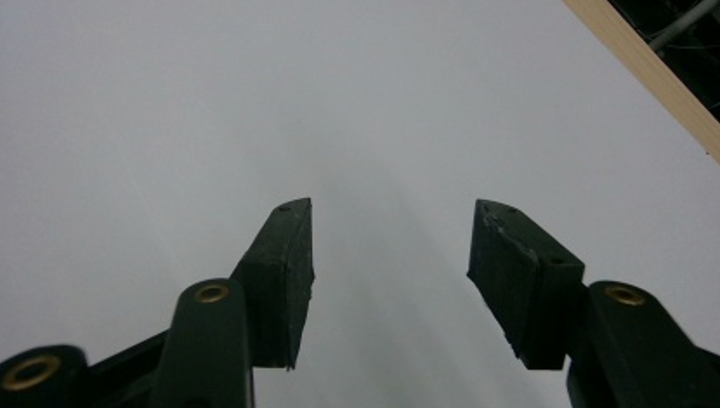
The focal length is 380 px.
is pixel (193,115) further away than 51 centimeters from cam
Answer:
No
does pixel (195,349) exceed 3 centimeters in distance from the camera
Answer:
Yes
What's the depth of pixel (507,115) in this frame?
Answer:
About 26.7 centimeters
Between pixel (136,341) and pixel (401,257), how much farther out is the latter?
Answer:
About 4.3 centimeters
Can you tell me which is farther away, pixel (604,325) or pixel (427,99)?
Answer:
Pixel (427,99)
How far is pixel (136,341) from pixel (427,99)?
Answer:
About 21.5 centimeters
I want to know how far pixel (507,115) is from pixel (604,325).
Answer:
About 23.2 centimeters
